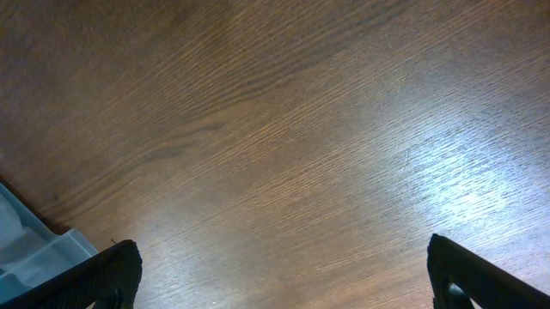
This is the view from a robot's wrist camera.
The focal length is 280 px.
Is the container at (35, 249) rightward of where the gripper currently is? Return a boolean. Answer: False
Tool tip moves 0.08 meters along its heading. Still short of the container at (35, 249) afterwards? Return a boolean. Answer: True
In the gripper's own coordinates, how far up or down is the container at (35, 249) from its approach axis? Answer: 0.142 meters down
